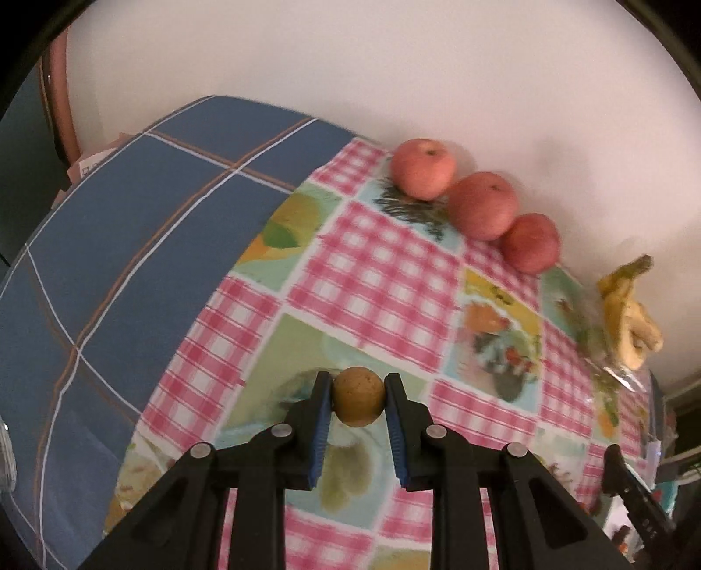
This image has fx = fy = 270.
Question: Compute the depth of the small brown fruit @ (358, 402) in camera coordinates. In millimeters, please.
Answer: It's about 102mm away.

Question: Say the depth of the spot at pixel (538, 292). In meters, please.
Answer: I'd say 0.282m.

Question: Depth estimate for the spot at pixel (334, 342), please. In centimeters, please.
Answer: It's 18.4cm away.

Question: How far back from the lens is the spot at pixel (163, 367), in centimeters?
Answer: That's 14.3cm.

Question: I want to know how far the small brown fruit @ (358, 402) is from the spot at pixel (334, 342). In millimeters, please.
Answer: Best guess: 84mm.

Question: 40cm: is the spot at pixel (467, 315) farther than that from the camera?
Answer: No

